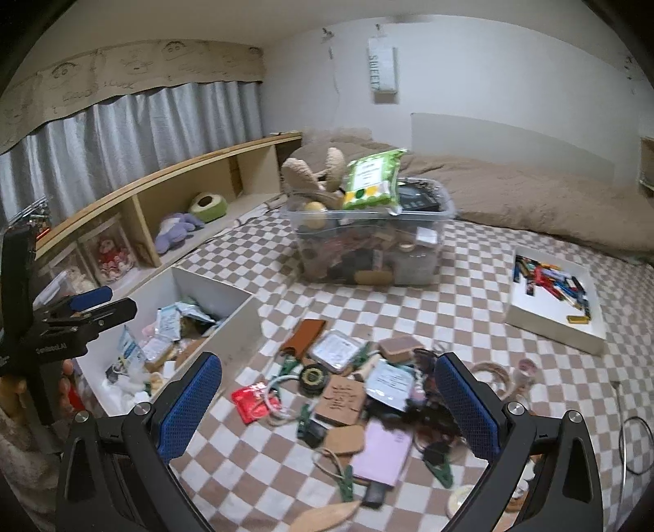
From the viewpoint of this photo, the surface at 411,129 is 95 centimetres away.
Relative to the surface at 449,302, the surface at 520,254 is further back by 8 centimetres.
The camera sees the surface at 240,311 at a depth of 35 centimetres.
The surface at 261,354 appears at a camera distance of 40 centimetres.
